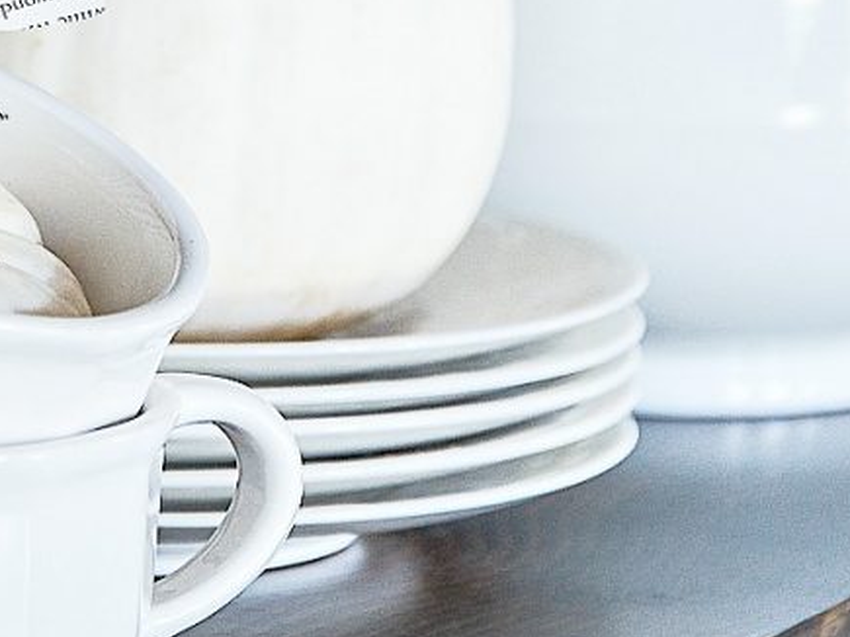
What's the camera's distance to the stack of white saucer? 0.817 meters
